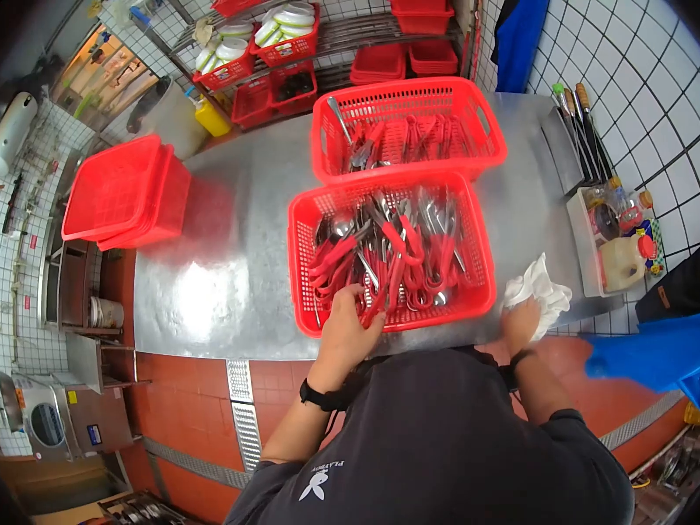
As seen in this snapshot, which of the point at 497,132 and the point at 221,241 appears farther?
the point at 221,241

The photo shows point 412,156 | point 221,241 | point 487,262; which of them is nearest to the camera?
point 487,262

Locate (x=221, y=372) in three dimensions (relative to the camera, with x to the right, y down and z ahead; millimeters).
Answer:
(-900, 761, 1607)

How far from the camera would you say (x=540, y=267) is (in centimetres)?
58.8

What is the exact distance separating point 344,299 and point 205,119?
213.4 centimetres

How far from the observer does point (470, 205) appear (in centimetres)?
55.0

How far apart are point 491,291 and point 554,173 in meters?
0.515

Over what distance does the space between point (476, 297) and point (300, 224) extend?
0.445m

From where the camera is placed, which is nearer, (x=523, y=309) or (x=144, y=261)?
(x=523, y=309)

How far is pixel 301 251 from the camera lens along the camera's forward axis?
62.4cm

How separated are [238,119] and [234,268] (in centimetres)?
173.2

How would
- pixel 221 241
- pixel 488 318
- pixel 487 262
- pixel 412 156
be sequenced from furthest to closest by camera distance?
1. pixel 221 241
2. pixel 412 156
3. pixel 488 318
4. pixel 487 262

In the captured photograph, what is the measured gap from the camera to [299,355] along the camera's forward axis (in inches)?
27.04

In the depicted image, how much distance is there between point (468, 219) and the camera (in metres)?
0.563

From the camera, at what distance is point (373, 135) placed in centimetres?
70.1

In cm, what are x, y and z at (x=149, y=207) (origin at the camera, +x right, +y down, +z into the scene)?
(-63.2, -17.9, 66.2)

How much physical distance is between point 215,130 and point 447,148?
6.791 feet

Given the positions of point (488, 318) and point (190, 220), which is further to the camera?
point (190, 220)

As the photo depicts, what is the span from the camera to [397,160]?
0.737 m

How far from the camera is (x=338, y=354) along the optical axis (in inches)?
14.84

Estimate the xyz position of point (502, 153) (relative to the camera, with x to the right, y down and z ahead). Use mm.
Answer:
(366, -267, 538)

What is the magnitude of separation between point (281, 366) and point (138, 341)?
84.1 cm

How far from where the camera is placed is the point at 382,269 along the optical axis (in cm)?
56.9
